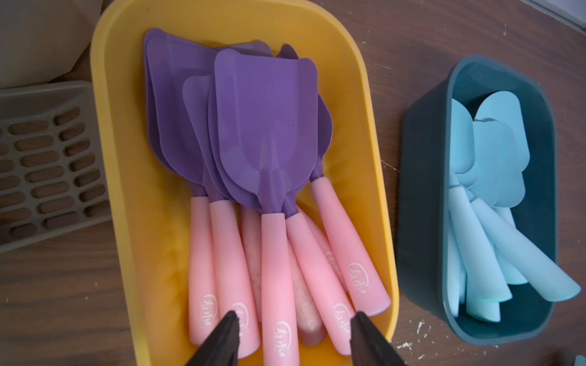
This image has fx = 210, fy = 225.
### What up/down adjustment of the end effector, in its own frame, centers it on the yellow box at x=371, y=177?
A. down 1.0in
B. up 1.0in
B. up 1.0in

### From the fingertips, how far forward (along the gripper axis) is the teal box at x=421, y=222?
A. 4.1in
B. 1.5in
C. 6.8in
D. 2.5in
A. 4.1in

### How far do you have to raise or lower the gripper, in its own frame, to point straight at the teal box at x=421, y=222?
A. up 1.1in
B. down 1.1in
B. down 1.1in

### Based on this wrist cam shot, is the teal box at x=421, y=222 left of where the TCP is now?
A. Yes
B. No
B. No

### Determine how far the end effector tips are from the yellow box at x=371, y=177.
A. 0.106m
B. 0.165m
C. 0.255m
A. 0.106m

